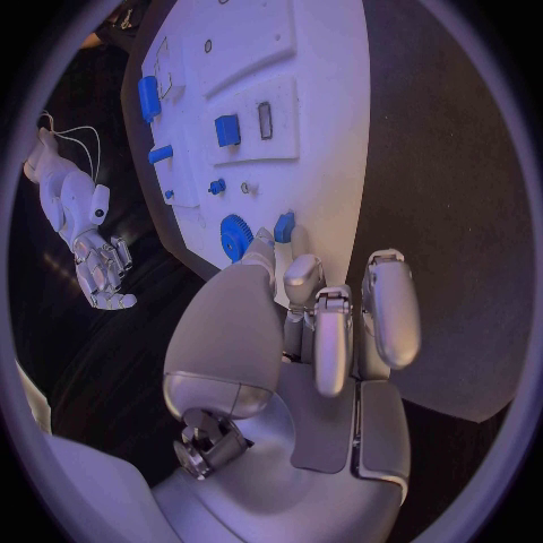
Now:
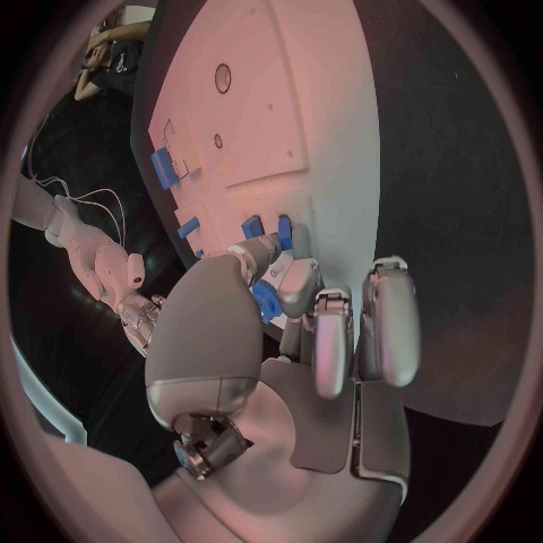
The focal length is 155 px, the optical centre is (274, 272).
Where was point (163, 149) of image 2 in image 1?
[152, 77]
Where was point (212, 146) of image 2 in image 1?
[201, 54]
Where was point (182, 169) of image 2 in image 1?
[166, 85]
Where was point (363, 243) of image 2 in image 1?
[357, 133]
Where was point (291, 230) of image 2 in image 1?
[270, 119]
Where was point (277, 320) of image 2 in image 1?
hidden
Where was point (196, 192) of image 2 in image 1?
[175, 118]
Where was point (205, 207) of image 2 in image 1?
[182, 132]
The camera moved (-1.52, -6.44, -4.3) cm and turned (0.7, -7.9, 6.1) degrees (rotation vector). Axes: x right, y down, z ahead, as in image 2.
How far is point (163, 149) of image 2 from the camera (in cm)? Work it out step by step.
In image 1: (152, 77)
Lens distortion: too large to triangulate
Estimated depth ~ 19.2 cm
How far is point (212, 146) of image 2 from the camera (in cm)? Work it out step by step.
In image 1: (201, 54)
Lens distortion: too large to triangulate
Estimated depth ~ 14.7 cm
